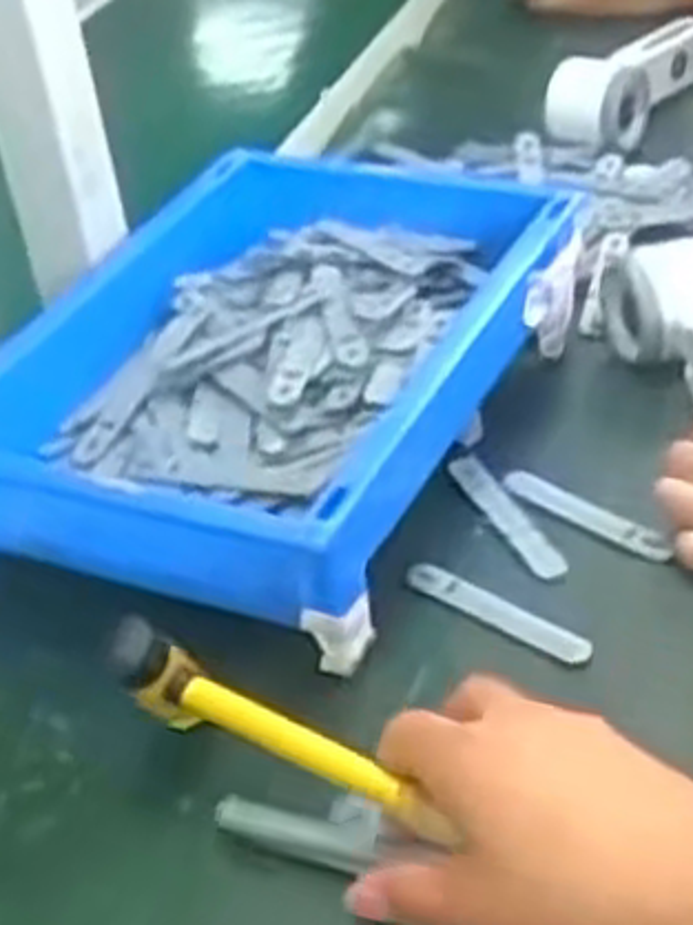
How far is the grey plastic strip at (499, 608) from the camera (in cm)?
64.2
